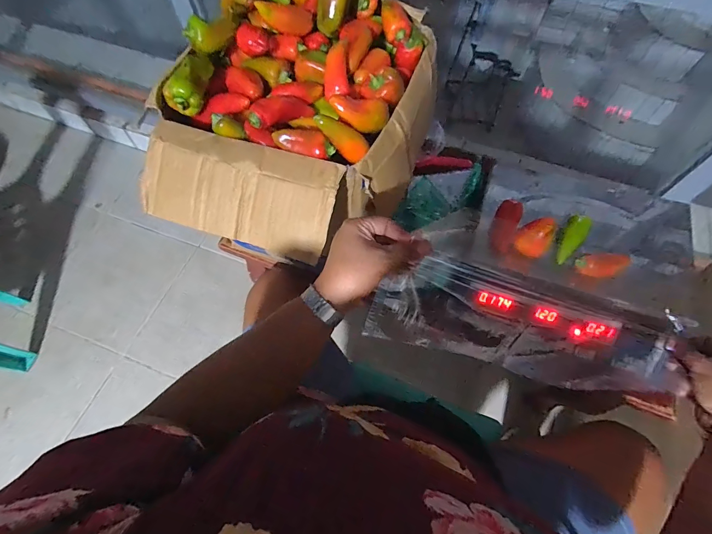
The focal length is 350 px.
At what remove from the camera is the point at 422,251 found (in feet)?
1.174

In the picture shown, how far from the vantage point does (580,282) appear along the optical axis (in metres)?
0.560

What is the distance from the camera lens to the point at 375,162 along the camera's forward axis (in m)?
0.438

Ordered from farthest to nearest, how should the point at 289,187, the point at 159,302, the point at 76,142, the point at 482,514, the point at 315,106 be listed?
the point at 76,142 → the point at 159,302 → the point at 315,106 → the point at 289,187 → the point at 482,514

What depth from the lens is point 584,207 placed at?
618 millimetres

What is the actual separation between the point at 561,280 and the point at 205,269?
1.076 meters

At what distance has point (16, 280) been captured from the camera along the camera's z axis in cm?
124.7

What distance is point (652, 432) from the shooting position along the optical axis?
61.3 cm

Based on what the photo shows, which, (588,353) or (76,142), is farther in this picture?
(76,142)

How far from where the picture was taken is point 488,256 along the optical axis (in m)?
0.593

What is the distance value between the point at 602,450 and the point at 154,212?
0.728 metres

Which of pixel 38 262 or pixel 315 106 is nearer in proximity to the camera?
pixel 315 106

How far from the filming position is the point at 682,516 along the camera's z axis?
1.014ft

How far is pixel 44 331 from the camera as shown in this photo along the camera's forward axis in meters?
1.075

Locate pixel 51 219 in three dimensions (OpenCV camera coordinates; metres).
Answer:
(-1.131, -0.178, 1.308)

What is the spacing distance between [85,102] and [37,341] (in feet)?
3.225

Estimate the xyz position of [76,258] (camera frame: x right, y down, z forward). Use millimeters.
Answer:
(-921, -28, 1162)

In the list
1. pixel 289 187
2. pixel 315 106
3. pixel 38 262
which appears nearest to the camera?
pixel 289 187

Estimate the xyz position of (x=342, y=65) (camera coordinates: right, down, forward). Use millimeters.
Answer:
(-18, -262, 457)

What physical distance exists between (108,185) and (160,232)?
0.310 metres

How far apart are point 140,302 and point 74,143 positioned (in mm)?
860

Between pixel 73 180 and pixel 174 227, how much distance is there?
1.901ft

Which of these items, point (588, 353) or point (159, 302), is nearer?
point (588, 353)
